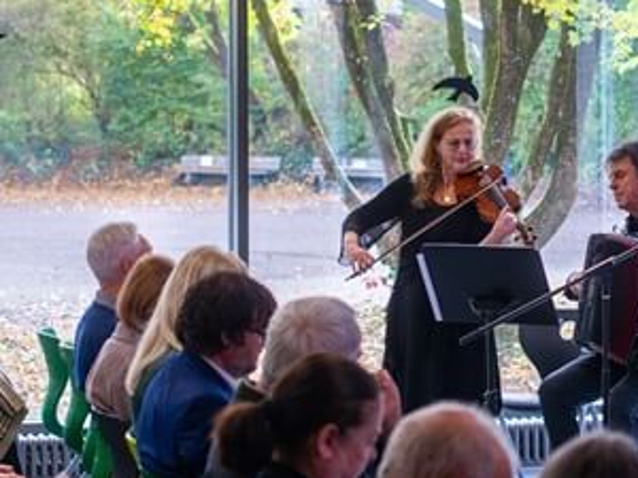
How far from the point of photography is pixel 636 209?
8140 mm

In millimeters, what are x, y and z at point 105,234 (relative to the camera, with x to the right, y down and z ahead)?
(-751, -15, 7353)

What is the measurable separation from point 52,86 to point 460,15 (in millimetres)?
2003

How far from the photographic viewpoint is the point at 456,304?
744 centimetres

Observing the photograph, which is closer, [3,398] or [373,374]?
[373,374]

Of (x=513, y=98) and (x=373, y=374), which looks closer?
(x=373, y=374)

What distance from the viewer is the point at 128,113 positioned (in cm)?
1001

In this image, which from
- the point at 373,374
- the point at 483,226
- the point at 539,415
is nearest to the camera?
the point at 373,374

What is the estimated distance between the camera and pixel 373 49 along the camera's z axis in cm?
1011

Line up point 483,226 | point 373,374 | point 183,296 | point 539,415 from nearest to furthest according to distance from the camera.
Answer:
1. point 373,374
2. point 183,296
3. point 483,226
4. point 539,415

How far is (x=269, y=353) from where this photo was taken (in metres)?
5.01

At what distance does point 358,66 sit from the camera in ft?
33.2

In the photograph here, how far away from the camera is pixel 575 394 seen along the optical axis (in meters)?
8.36

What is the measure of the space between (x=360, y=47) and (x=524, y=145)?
3.15 ft

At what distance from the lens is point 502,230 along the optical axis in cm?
778

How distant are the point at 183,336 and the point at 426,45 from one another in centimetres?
503

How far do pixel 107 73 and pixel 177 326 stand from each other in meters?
4.79

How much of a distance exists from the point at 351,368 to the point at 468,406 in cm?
46

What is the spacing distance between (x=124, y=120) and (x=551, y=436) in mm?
2768

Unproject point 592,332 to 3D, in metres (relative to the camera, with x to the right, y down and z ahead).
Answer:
(1.06, 0.36, 8.04)

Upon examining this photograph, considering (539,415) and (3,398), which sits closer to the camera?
(3,398)

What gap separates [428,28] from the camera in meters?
10.1

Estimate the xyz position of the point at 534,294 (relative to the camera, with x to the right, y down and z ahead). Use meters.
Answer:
(0.76, 0.20, 7.37)
